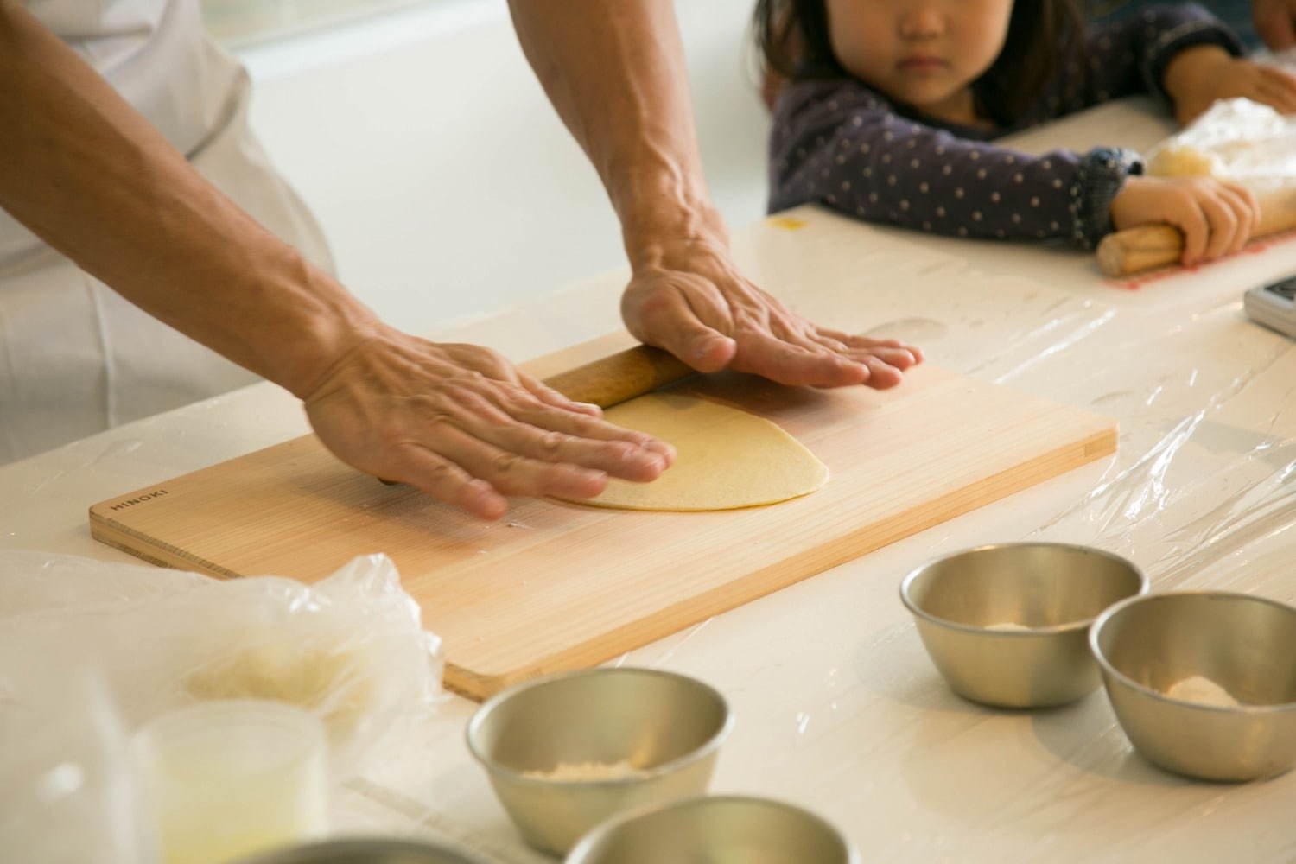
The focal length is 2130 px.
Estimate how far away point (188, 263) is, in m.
1.163
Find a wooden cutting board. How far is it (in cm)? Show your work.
Position in the image: (603, 550)
Edges: (98, 535), (1108, 449)
Apparent span = √((1108 - 98)² + (535 - 449)²) = 1014 px
Real span ≈ 53.4 cm
Depth = focal length · real span / apparent span = 2130 · 53.4 / 1014 = 112.2 cm
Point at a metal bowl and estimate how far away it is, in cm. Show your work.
Position in the image: (595, 736)
Edges: (486, 770), (730, 718)
Apparent span = √((730 - 486)² + (770 - 718)²) = 249 px
Real span ≈ 10.5 cm
Depth = focal length · real span / apparent span = 2130 · 10.5 / 249 = 89.8 cm
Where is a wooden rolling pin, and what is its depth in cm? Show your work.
Position in the image: (619, 376)
Edges: (544, 383), (687, 365)
Apparent span = √((687 - 544)² + (383 - 365)²) = 144 px
Real span ≈ 8.5 cm
Depth = focal length · real span / apparent span = 2130 · 8.5 / 144 = 125.7 cm
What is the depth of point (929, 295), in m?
1.469
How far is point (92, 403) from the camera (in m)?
1.452
